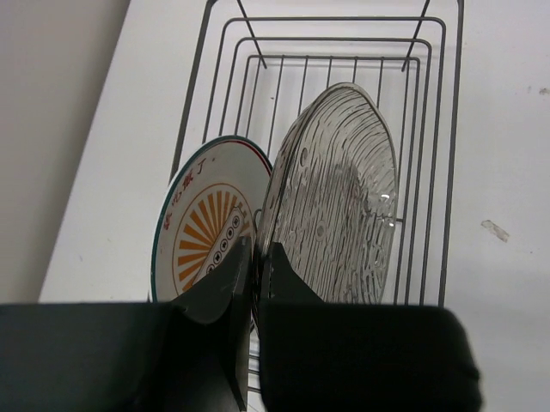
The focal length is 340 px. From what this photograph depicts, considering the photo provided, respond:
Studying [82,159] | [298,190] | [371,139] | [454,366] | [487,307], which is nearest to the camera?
[454,366]

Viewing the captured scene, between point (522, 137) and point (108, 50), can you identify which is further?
point (108, 50)

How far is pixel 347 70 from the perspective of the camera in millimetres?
422

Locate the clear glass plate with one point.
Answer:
(335,197)

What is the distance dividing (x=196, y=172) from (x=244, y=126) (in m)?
0.193

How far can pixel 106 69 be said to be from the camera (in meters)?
0.502

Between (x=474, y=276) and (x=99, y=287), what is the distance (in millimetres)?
454

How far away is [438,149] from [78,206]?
47.5 centimetres

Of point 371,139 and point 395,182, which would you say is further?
point 395,182

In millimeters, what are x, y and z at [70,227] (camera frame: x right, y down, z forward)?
(-284, 26, 466)

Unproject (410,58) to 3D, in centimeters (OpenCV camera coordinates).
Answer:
(16.4, -18.2, 40.6)

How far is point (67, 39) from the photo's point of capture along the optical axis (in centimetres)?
45.8

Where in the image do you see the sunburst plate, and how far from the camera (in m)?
(202, 232), 0.286 m

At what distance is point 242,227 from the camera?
34.2 centimetres

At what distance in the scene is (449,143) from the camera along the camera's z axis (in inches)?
15.05

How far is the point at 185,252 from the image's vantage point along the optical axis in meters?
0.270

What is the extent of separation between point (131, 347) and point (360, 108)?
18.5cm

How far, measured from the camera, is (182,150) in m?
0.450

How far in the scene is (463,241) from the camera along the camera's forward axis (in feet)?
1.190
